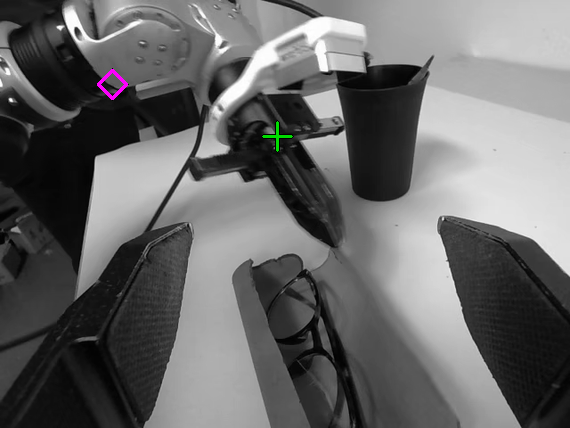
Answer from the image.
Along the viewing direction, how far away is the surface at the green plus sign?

Approx. 21.1 centimetres

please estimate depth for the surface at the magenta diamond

Approx. 23.2 centimetres

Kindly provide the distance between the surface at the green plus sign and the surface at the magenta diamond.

Approx. 11.9 centimetres

